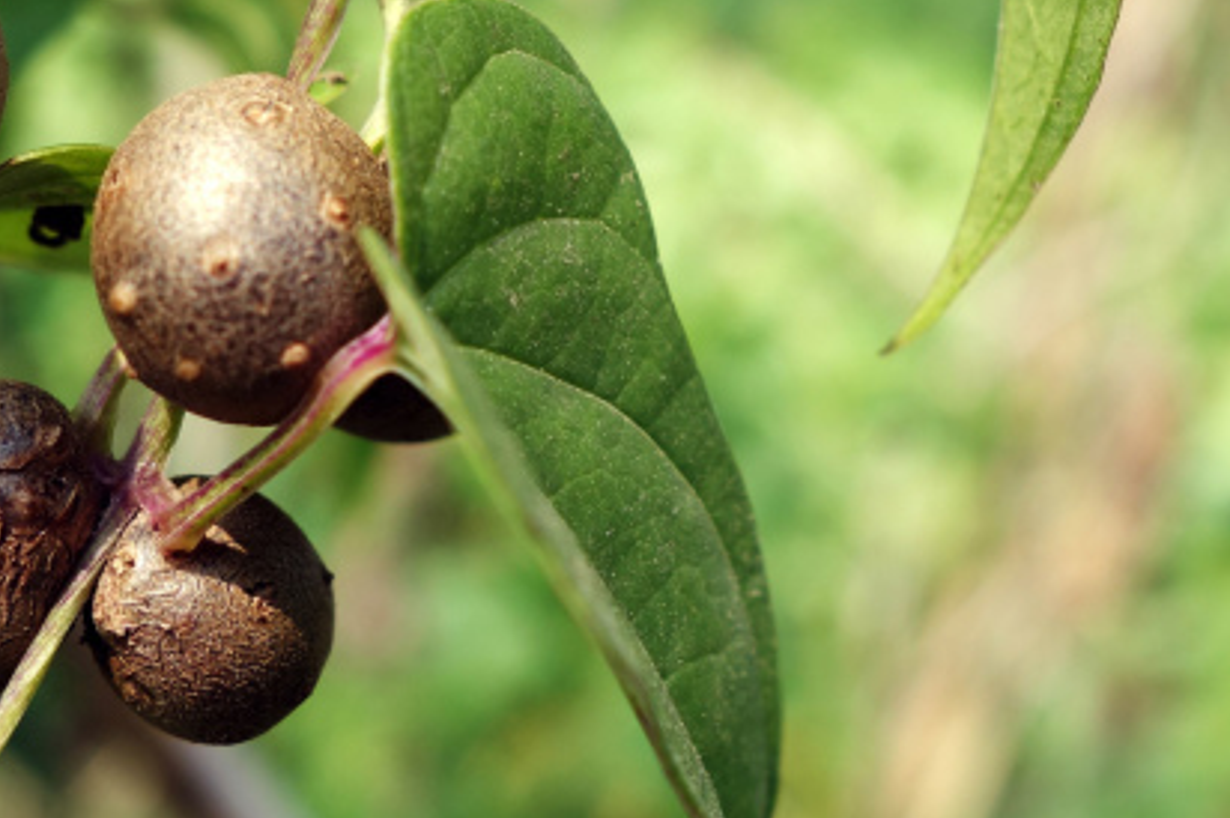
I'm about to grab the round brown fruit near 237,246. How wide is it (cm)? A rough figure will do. Best guess: 2 centimeters.
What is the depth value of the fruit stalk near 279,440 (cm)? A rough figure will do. Depth: 12 centimeters.
